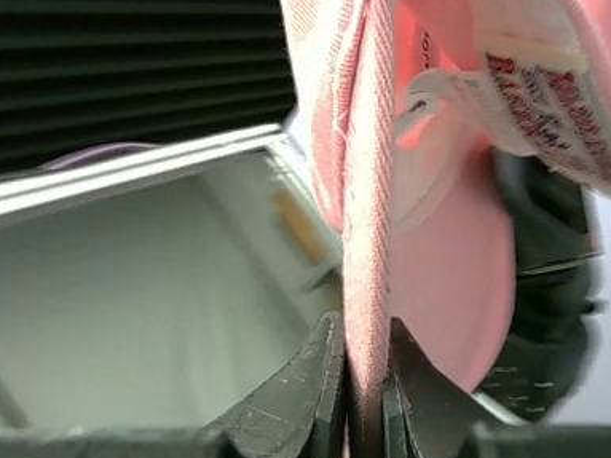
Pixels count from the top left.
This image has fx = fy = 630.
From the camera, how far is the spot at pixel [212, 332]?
3.058 metres

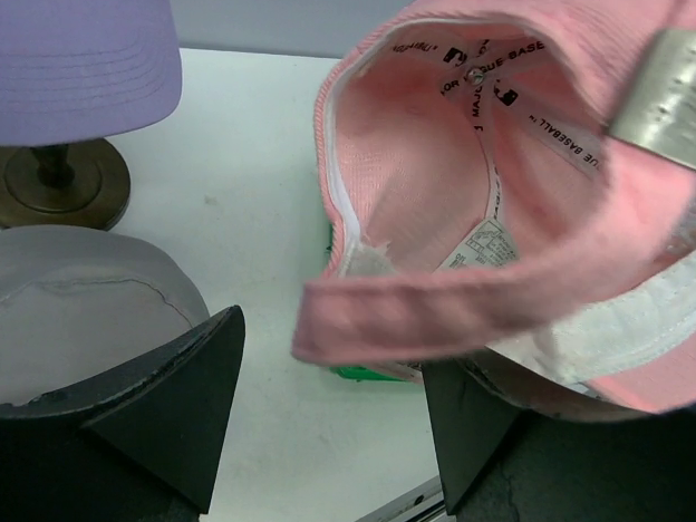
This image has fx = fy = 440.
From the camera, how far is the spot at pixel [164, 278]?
0.324 metres

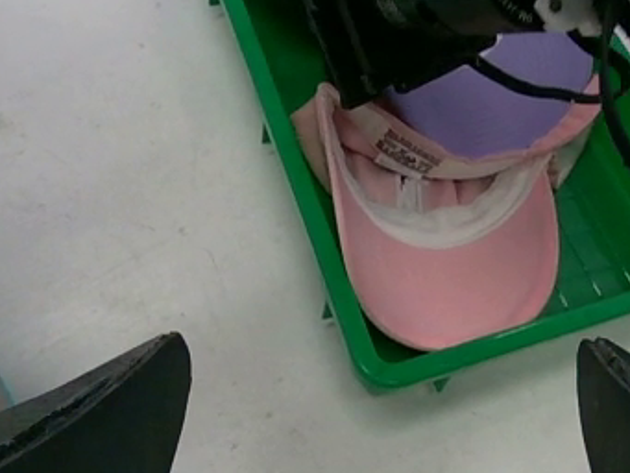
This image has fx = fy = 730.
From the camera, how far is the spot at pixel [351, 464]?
0.373 metres

